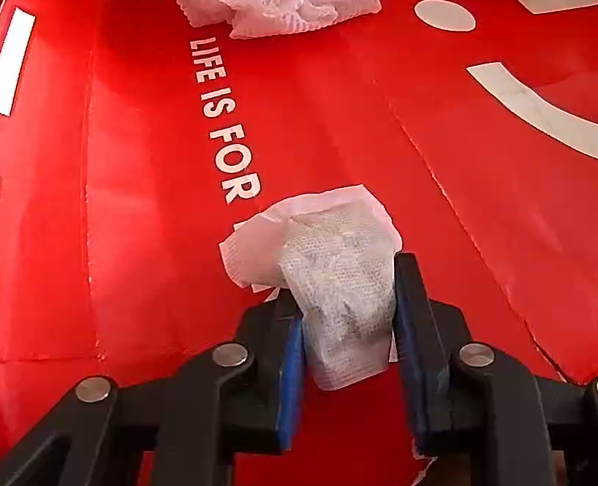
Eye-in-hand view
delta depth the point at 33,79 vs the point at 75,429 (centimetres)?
7.9cm
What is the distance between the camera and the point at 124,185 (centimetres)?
14.4cm
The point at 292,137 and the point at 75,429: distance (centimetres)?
12.4cm
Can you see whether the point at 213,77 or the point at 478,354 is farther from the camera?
the point at 213,77
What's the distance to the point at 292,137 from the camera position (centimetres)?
16.1cm
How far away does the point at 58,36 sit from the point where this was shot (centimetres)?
15.8cm
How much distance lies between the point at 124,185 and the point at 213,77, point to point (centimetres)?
6.6cm
